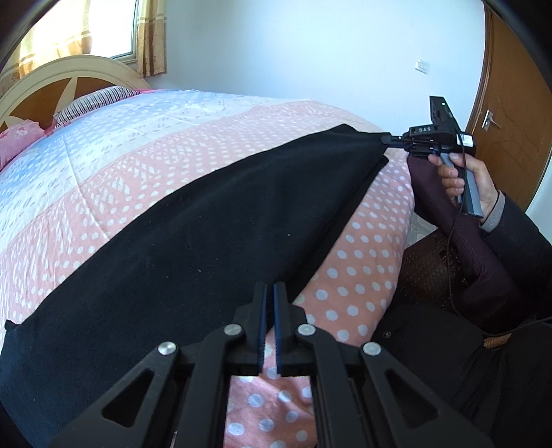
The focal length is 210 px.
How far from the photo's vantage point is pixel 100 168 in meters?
0.28

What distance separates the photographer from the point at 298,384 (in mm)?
114

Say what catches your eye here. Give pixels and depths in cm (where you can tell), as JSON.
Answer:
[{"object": "headboard", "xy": [52, 83]}, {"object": "pink dotted bedspread", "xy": [359, 276], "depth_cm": 18.3}, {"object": "wooden door", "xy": [507, 114]}]

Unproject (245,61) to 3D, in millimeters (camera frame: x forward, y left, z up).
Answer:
(1285, 197, 1429)

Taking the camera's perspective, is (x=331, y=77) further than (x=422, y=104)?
Yes

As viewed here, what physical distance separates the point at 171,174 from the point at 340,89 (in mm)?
1301

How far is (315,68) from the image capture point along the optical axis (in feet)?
3.42

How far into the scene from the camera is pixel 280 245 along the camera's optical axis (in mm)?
157

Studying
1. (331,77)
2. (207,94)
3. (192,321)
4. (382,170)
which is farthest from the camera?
(331,77)

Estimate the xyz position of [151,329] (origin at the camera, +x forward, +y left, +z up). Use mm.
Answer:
(108, 73, -59)

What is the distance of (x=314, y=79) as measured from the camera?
1.11 m

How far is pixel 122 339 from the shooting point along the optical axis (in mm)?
100

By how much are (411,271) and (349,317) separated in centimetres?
47.8

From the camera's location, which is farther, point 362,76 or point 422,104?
point 362,76

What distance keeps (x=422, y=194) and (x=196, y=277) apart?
42.4 cm

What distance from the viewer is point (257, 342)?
0.07 metres

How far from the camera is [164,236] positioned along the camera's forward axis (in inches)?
5.99

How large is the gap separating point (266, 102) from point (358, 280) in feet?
2.24
